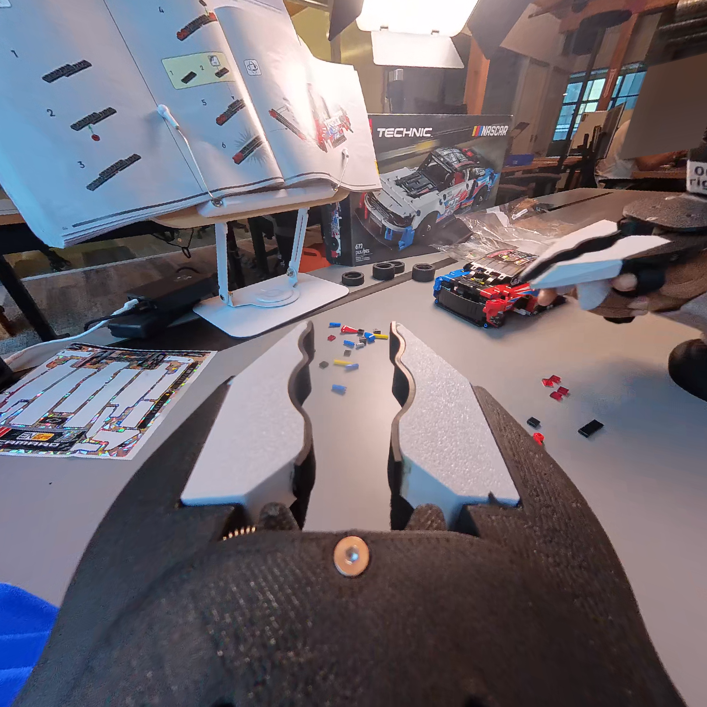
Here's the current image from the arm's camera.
Give me the range from the camera to the point at 124,498. (Unit: centimeters) Round it. Leave out the unit.
6
Which is nearer to us in this shot, the point at 90,474 or the point at 25,254?
point at 90,474
Does the gap between the lens and the point at 330,515 exceed 10 centimeters?
yes
Camera-to-point at 59,467 range, in centimeters? Round it. Leave out the unit.
24
What distance separates the point at 326,686 from the camera, in centimeters? Round it. Leave out the unit.
4
In this picture, how far from the camera is the point at 294,331, in centimeters? Round it. Leave out the unit.
12
So how far is the point at 326,686 from the point at 90,474, in centimeters? Round it. Leave out the unit.
29
